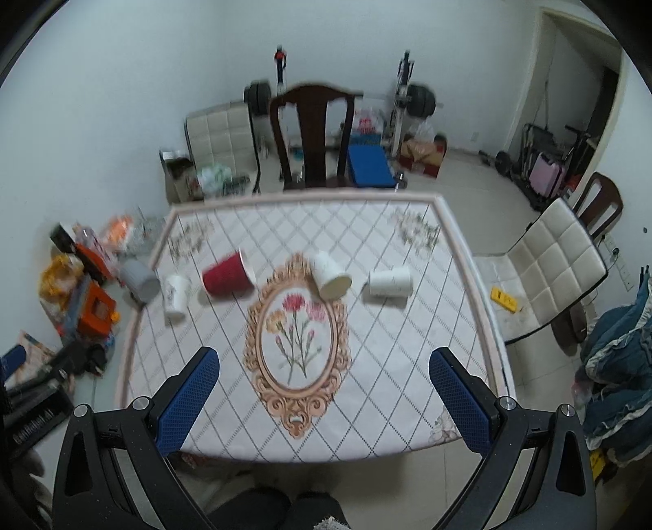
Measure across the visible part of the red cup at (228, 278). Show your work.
Actual span ≈ 7.2 cm
Edge pixels: (220, 261), (235, 291)
Apparent span = √((235 − 220)² + (291 − 261)²) = 34 px
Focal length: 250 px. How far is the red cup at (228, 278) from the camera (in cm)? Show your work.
Depth = focal length × actual span / apparent span = 250 × 7.2 / 34 = 52.9 cm
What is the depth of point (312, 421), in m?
0.404
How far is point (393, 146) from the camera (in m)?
2.001
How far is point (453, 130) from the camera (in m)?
2.081
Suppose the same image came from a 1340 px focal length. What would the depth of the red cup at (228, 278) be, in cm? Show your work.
Depth = focal length × actual span / apparent span = 1340 × 7.2 / 34 = 283.8 cm
